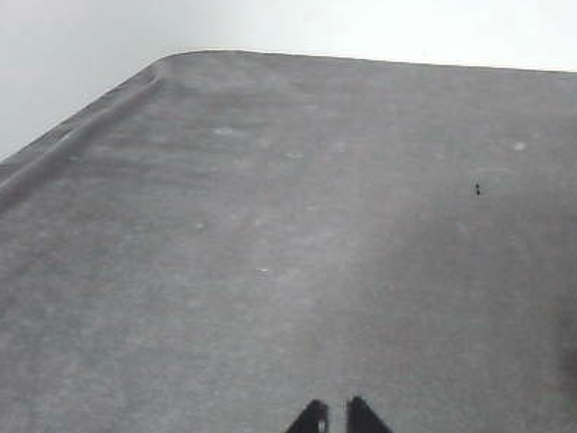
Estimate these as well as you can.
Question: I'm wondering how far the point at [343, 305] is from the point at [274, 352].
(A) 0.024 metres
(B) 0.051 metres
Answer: B

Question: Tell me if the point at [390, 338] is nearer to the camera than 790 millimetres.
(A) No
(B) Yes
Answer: B

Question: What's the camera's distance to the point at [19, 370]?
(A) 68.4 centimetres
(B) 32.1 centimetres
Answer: B

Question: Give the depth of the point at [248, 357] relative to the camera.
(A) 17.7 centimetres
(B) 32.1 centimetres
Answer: B

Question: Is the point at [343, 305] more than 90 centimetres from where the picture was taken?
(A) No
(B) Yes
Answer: A

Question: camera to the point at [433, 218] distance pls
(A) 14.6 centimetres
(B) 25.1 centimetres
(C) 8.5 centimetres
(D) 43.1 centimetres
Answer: D

